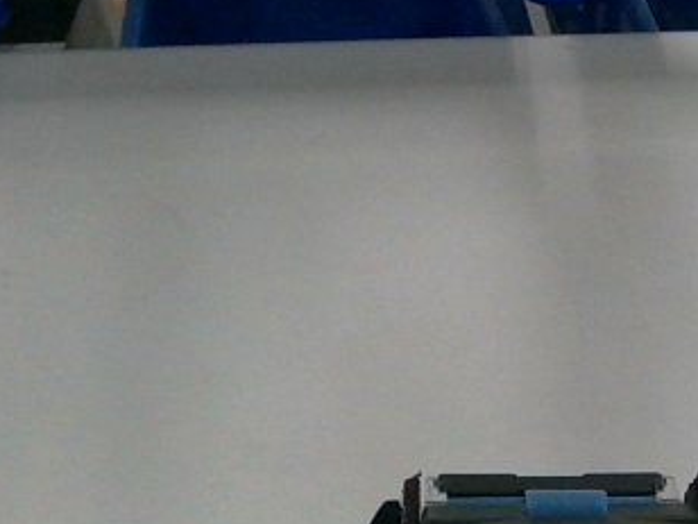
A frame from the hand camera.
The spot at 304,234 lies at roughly 40.3 cm from the camera.
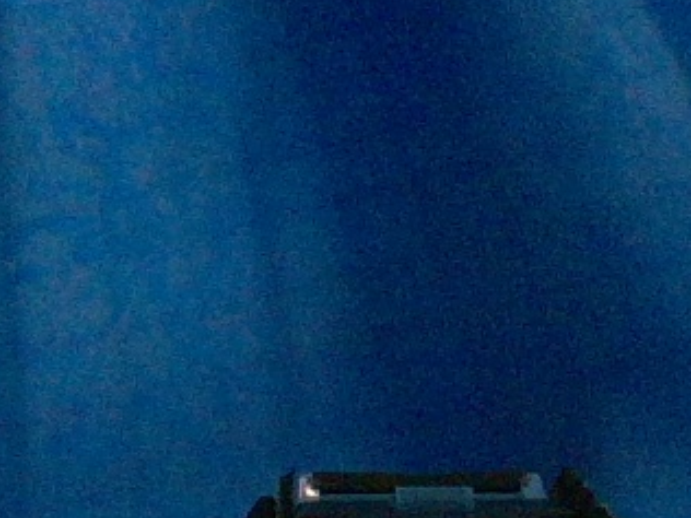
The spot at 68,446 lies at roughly 31.1 cm from the camera.
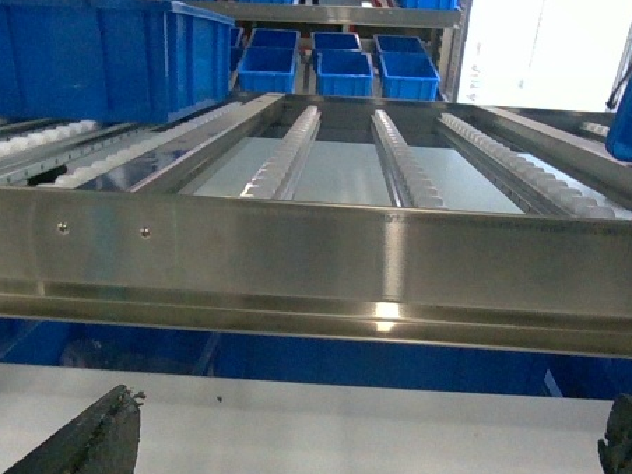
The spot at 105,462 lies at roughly 8.2 cm from the camera.
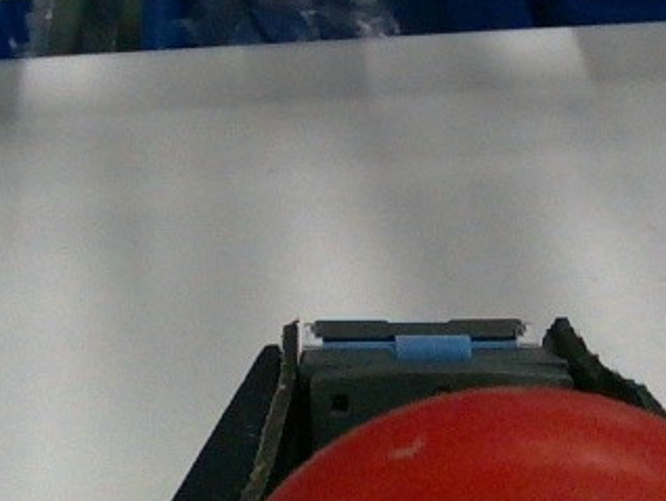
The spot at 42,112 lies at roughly 38.0 cm from the camera.
